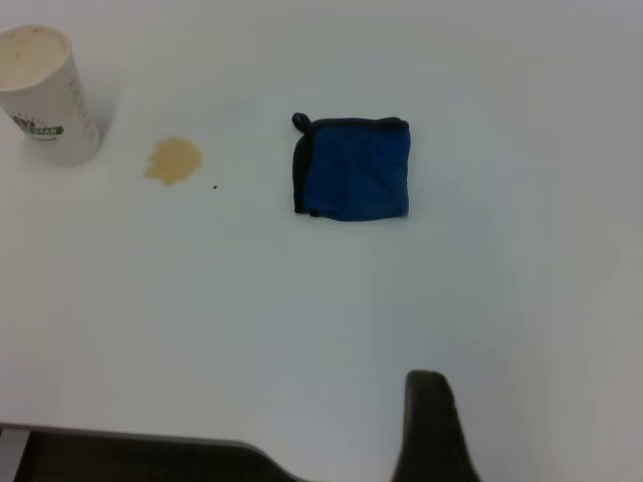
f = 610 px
**Depth reading at the spot at pixel (21, 427), in cm? A rough figure will do.**
Roughly 48 cm

**I need to know which of the spot at pixel (119, 61) and the spot at pixel (42, 144) is farther from the camera.**
The spot at pixel (119, 61)

**Could you check which is nearer to the camera, the spot at pixel (141, 109) or the spot at pixel (470, 234)?**
The spot at pixel (470, 234)

**What's the distance to the spot at pixel (596, 208) from the camera position, in cm? A rough figure will do.**
Roughly 56 cm

**Quick one: depth of the spot at pixel (306, 359), in cm? A rough figure will do.**
Roughly 49 cm

**Tell me the distance between the spot at pixel (470, 234) and the spot at pixel (21, 427). [cm] A rough figure will do.**
Roughly 40 cm

